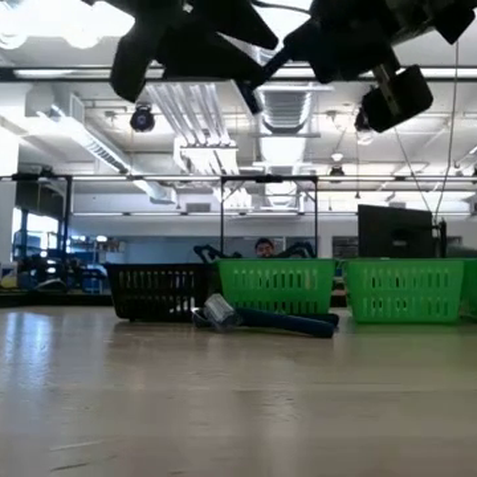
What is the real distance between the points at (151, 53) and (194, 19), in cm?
5.1
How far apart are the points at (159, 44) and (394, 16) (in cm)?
20.8
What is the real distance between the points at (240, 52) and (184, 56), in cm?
4.2
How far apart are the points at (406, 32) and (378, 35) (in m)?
0.059
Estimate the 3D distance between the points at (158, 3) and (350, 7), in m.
0.171
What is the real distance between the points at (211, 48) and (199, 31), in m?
0.021
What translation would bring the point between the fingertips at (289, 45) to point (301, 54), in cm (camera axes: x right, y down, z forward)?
1.0, 0.5, 0.5
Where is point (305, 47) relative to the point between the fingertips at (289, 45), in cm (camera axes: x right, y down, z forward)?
1.2, 0.2, -0.3
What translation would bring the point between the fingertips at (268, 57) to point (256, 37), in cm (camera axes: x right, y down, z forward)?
-1.0, -2.1, 1.0
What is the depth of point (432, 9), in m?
0.398
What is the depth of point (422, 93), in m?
0.359
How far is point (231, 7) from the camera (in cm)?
35.5
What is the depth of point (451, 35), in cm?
44.0
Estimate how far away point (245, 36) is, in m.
0.371
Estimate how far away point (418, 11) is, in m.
0.384
